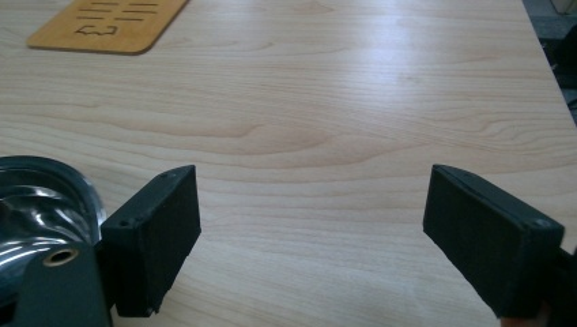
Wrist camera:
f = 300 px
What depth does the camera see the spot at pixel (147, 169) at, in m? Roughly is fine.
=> Its depth is about 0.19 m.
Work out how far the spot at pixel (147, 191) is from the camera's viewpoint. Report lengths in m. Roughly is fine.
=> Somewhere near 0.08 m.
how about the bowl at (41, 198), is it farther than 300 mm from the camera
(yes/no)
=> no
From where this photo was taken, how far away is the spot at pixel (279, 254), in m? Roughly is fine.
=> Roughly 0.15 m from the viewpoint.
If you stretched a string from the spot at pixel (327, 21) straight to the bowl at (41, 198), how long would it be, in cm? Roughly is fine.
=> That's roughly 26 cm.
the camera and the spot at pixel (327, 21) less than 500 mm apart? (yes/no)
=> yes
